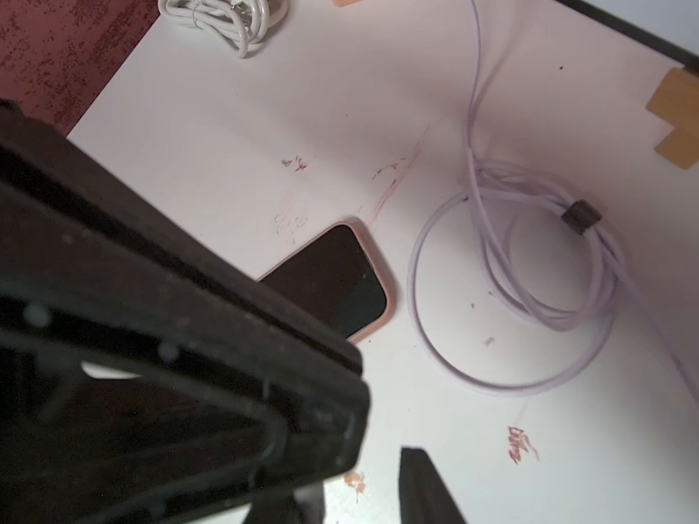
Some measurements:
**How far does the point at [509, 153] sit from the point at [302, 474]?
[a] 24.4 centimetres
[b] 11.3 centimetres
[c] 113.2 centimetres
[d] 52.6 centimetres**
[a]

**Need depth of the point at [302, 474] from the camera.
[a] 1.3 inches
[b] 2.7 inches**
[b]

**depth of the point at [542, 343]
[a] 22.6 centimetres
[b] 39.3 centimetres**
[a]

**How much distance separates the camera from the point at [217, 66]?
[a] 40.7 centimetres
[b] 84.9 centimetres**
[a]

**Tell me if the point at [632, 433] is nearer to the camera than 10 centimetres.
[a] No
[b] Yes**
[a]

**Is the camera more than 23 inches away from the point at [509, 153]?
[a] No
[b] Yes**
[a]

